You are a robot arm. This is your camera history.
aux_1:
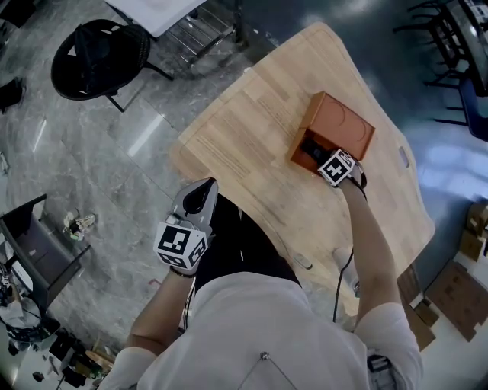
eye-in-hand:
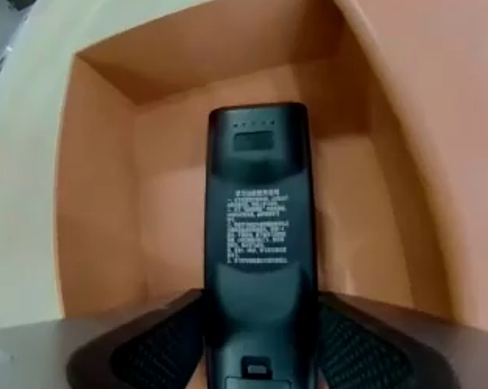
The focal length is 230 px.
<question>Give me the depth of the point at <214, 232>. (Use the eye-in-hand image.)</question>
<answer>around 10.9cm</answer>
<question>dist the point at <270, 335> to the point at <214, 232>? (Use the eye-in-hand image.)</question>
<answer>around 5.3cm</answer>
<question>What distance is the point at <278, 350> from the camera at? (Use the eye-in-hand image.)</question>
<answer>around 9.6cm</answer>
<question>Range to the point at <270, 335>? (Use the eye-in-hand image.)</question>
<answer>around 9.7cm</answer>
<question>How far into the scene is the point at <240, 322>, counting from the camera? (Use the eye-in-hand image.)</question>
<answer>around 10.0cm</answer>
